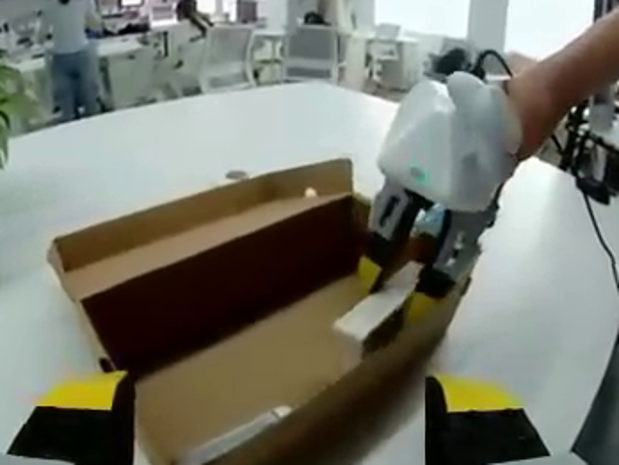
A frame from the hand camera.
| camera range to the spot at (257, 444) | 7 inches |
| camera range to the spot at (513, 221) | 22 inches |
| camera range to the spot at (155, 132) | 31 inches |
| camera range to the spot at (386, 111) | 41 inches |
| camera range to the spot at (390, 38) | 172 inches |
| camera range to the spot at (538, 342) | 13 inches |
